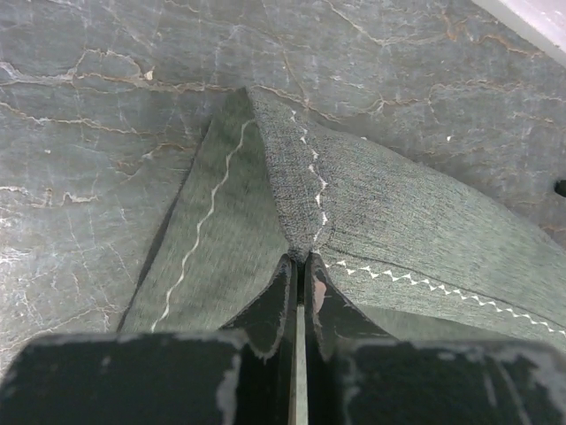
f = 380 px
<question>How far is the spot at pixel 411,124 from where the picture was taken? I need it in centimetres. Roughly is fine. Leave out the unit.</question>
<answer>31</answer>
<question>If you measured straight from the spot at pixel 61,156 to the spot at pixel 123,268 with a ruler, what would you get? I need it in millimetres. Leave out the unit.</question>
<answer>70</answer>
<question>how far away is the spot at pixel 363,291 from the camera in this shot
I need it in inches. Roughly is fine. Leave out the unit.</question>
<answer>8</answer>
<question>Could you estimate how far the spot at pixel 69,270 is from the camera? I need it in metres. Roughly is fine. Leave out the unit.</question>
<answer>0.22</answer>
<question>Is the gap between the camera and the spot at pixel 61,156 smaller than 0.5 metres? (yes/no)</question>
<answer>Yes</answer>
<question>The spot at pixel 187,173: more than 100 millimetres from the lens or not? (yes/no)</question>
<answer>Yes</answer>
